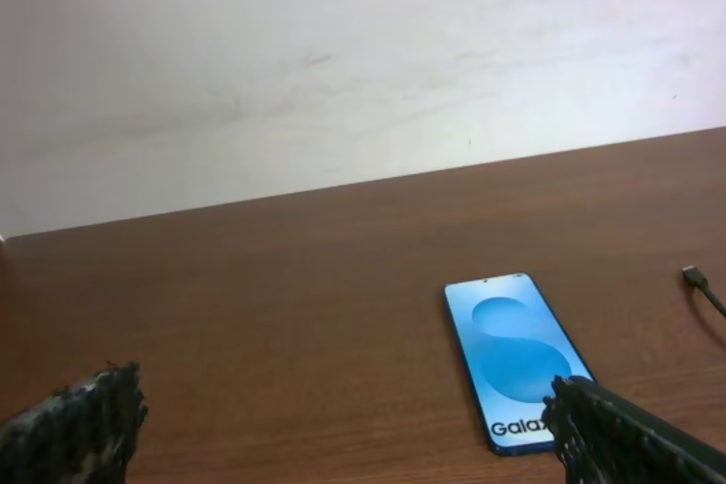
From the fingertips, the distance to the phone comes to 24.8 cm.
